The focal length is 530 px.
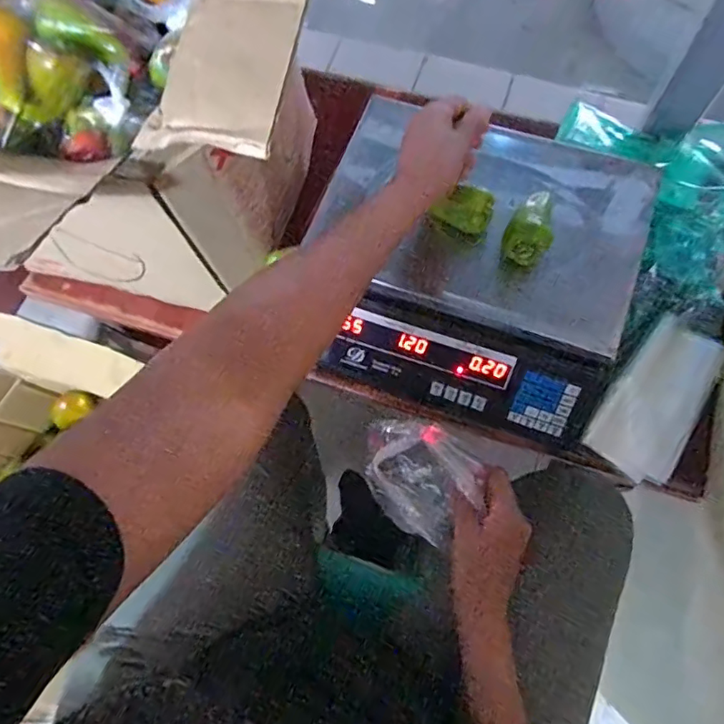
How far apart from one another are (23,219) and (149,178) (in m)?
0.095

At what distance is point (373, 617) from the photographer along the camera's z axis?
1.453ft

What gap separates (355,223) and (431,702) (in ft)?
1.192

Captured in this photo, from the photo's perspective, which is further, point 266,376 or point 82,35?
point 82,35

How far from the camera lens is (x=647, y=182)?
0.545 m

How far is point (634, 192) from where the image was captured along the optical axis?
544mm

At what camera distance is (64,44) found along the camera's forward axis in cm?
42.4

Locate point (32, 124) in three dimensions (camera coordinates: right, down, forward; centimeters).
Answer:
(-27.5, -20.0, 44.7)

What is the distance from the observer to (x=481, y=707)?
0.402m

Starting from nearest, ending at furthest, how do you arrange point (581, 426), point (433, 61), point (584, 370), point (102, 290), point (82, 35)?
point (82, 35) < point (584, 370) < point (581, 426) < point (102, 290) < point (433, 61)

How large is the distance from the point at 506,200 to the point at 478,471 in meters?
0.287

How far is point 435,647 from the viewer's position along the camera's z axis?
43.3cm

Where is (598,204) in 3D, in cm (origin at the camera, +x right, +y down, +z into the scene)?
(25.4, -16.9, 54.4)

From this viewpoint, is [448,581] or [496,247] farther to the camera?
[496,247]

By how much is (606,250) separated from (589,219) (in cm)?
4.0

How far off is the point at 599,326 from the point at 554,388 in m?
0.077

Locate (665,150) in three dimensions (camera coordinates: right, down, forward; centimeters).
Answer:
(38.1, -26.5, 62.9)

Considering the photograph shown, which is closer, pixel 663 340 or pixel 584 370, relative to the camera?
pixel 584 370

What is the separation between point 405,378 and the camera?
0.586 metres

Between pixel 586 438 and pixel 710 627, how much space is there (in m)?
0.201

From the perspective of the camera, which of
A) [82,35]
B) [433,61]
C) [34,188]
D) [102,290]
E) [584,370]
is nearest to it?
[34,188]

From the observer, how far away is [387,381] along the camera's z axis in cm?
59.5

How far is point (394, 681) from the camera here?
417 mm
